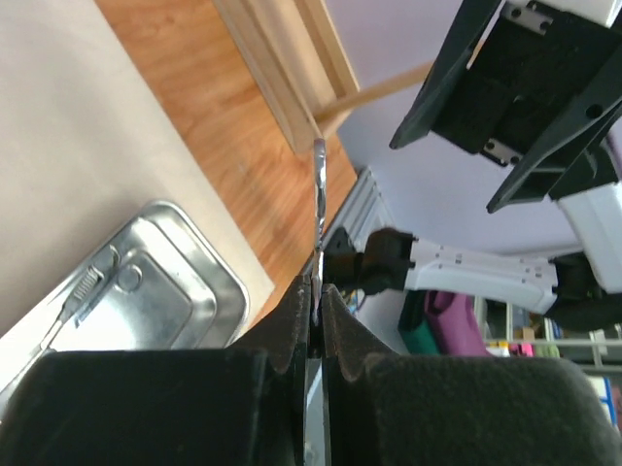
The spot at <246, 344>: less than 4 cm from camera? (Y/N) N
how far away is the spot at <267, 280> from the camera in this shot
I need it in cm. 51.2
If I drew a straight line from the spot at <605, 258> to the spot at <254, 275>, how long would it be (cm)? 41.1
